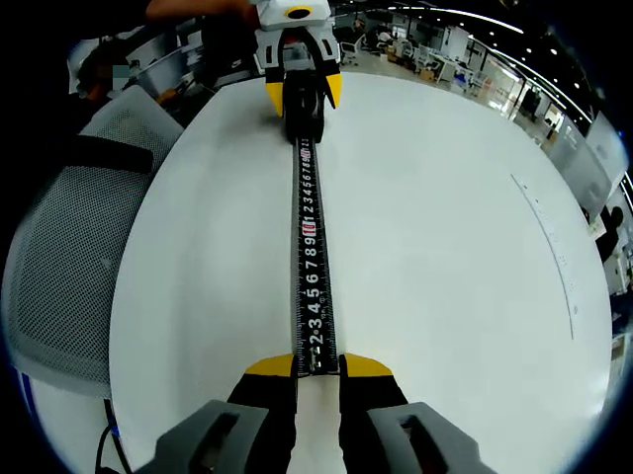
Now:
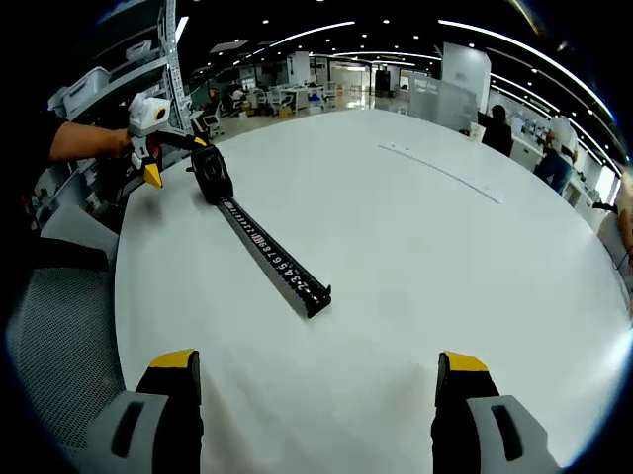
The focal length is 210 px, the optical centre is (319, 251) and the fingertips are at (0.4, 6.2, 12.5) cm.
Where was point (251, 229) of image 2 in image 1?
[310, 207]
